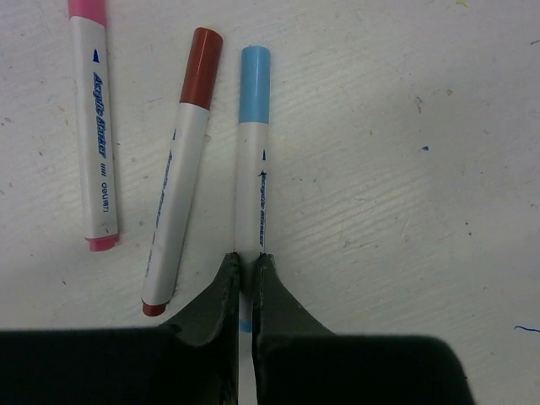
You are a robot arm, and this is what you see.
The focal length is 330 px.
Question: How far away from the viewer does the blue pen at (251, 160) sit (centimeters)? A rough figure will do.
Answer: approximately 14 cm

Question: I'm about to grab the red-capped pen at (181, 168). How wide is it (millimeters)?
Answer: approximately 13 mm

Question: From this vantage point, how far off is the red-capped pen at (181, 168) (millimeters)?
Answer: approximately 137 mm

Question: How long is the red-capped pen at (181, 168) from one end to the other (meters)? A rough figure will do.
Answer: approximately 0.12 m

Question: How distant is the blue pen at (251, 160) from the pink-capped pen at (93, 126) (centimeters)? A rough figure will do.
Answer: approximately 6 cm

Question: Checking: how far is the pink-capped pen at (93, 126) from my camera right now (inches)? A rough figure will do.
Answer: approximately 5 in

